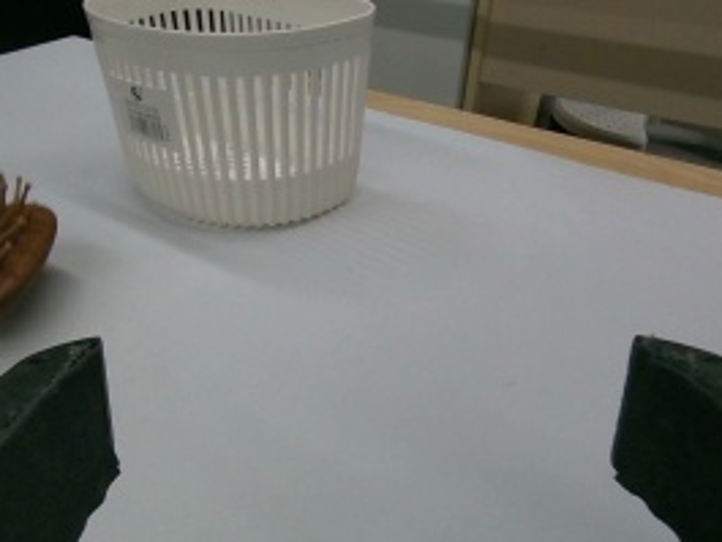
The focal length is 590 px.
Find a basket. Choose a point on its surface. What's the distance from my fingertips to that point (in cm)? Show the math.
Where the fingertips would meet: pixel (358, 360), depth ≈ 11.2 cm
Basket: pixel (232, 110), depth ≈ 27.6 cm
Forward = object depth - fingertip depth = 27.6 - 11.2 = 16.4 cm
Right of the fingertips ≈ -4.6 cm
Down from the fingertips ≈ -10.7 cm
Total distance = √(forward² + right² + down²) = √(16.4² + (-4.6)² + (-10.7)²) = 20.1 cm
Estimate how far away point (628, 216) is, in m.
0.332
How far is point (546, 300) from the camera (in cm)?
27.1
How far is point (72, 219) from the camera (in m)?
0.333
